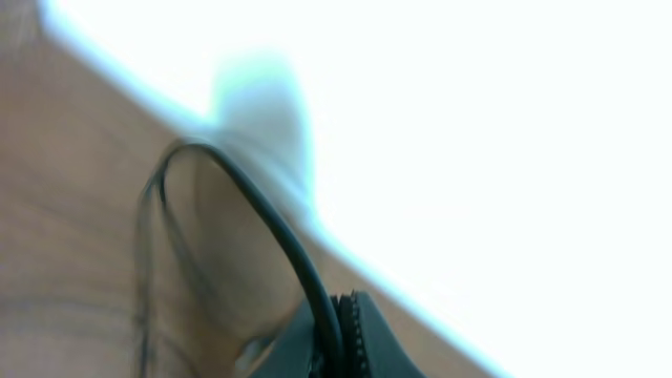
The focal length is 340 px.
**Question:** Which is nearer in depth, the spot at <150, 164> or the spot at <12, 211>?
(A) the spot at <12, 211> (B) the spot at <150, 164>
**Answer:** (A) the spot at <12, 211>

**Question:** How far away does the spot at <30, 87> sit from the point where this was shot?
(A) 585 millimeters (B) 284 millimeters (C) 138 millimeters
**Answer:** (B) 284 millimeters

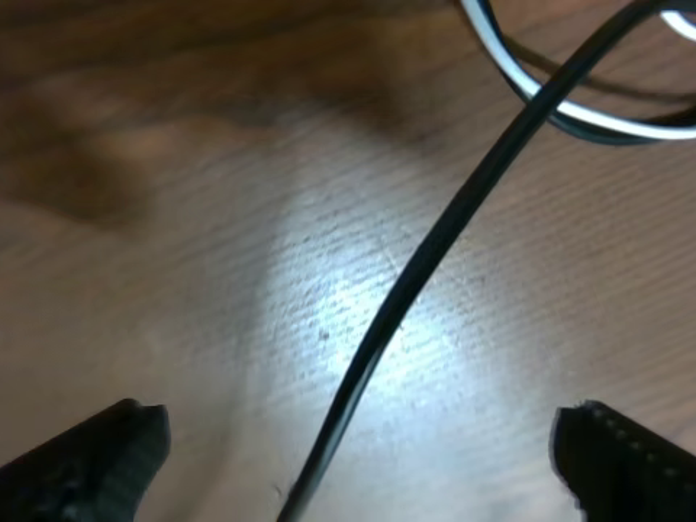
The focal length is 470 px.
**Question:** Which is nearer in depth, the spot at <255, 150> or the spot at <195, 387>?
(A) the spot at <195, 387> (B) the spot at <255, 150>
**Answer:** (B) the spot at <255, 150>

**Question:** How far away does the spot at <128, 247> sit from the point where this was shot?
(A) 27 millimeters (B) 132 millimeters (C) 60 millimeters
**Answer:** (B) 132 millimeters

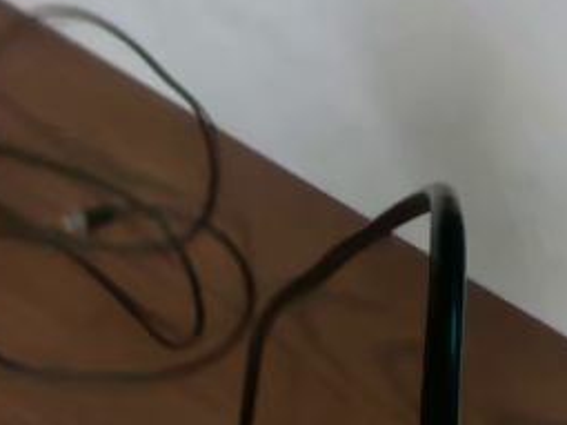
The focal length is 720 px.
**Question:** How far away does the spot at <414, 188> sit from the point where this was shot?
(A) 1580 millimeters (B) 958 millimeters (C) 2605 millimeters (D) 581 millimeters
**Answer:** (D) 581 millimeters

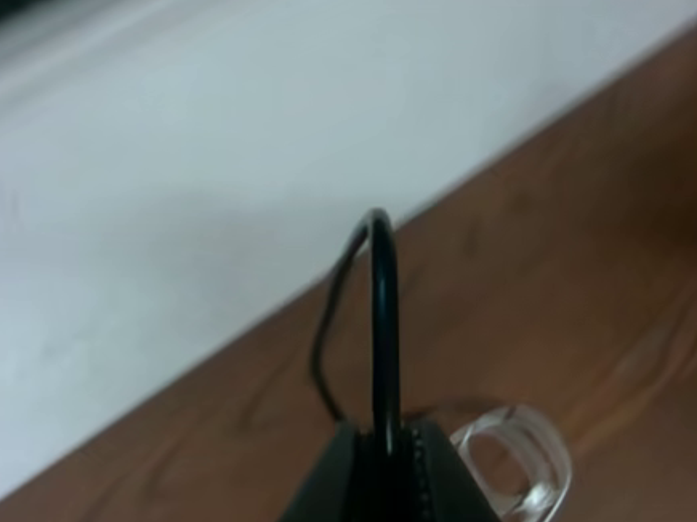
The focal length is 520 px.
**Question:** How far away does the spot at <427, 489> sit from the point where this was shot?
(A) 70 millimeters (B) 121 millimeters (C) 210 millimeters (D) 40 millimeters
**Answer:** (A) 70 millimeters

